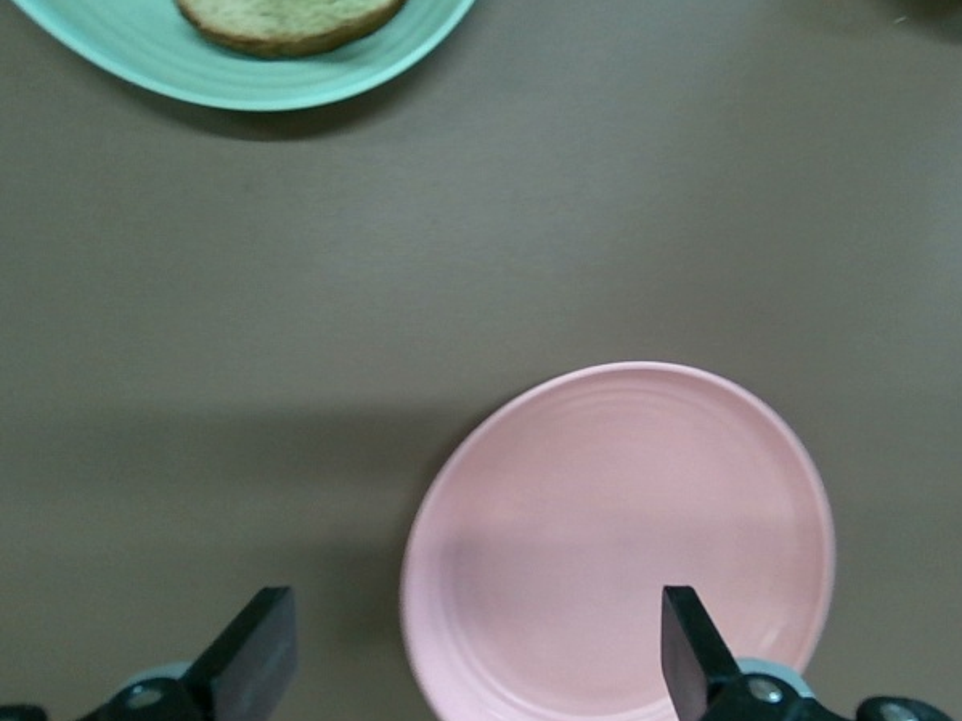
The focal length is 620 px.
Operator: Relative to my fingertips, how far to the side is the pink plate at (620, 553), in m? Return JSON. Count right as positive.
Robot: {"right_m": 0.058}
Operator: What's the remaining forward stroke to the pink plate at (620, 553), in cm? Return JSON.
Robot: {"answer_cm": 12.8}
